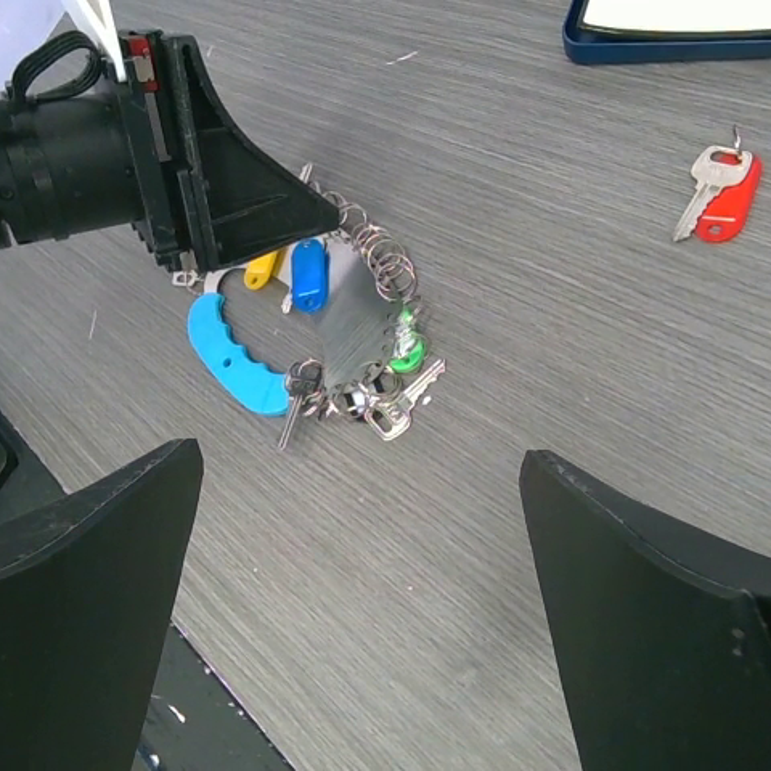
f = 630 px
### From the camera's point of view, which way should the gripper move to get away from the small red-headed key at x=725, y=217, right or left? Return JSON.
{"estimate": "left"}

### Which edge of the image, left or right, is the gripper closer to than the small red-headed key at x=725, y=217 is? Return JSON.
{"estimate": "left"}

